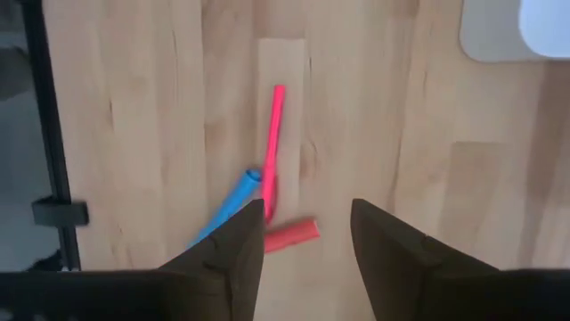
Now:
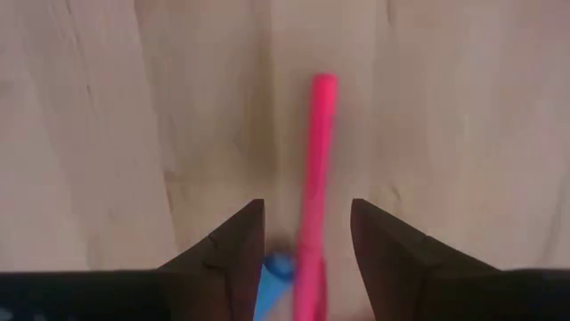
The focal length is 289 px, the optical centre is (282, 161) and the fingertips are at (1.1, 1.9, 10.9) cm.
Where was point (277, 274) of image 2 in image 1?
[252, 176]
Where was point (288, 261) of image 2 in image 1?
[258, 173]
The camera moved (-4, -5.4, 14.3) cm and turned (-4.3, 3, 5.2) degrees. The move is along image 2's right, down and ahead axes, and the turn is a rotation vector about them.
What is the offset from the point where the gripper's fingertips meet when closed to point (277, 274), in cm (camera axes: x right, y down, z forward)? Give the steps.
Match in image 1: (252, 176)
Lens distortion: small
With the camera's turn undone = (252, 176) rotated by (4.3, -3, -5.2) degrees = (237, 158)
Parallax in y = 158 - 274 = -116 px
Pixels from centre = 158 - 161 = -3 px
Depth = (focal length * move down - pixels from centre * move ahead) / parallax = (289 * (-5.4) - (-3) * 14.3) / (-116) = (-1560.6 - (-42.9)) / (-116) = -1517.7 / (-116) = 13.1 cm
Right of the camera = (x - centre x) * depth / focal length = (277 - 282) * 13.1 / 289 = -0.2 cm
Down from the camera = (y - centre y) * depth / focal length = (274 - 161) * 13.1 / 289 = 5.1 cm
From the fingertips = (right, down, depth) - fingertips = (-0.2, 5.1, 13.1) - (1.1, 1.9, 10.9) = (-1.3, 3.2, 2.2) cm
Between the fingers? no
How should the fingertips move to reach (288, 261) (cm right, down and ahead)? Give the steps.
Match in image 1: (258, 173)
Lens distortion: small
With the camera's turn undone = (258, 173) rotated by (4.3, -3, -5.2) degrees = (243, 154)
Parallax in y = 154 - 261 = -107 px
Pixels from centre = 154 - 161 = -7 px
Depth = (focal length * move down - pixels from centre * move ahead) / parallax = (289 * (-5.4) - (-7) * 14.3) / (-107) = (-1560.6 - (-100.1)) / (-107) = -1460.5 / (-107) = 13.6 cm
Right of the camera = (x - centre x) * depth / focal length = (288 - 282) * 13.6 / 289 = 0.3 cm
Down from the camera = (y - centre y) * depth / focal length = (261 - 161) * 13.6 / 289 = 4.7 cm
From the fingertips = (right, down, depth) - fingertips = (0.3, 4.7, 13.6) - (1.1, 1.9, 10.9) = (-0.8, 2.8, 2.7) cm
Between the fingers? no
